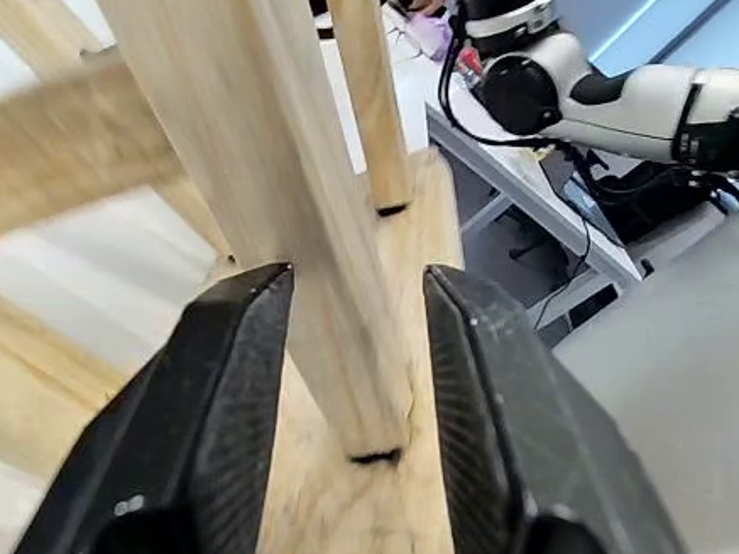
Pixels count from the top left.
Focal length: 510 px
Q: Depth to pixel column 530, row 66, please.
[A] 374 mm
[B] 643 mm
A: A
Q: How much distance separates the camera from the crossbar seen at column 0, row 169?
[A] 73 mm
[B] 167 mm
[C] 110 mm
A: C
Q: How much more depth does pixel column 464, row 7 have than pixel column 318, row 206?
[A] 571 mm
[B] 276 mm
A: B
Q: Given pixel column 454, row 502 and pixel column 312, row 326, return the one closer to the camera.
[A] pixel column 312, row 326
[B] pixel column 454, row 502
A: B
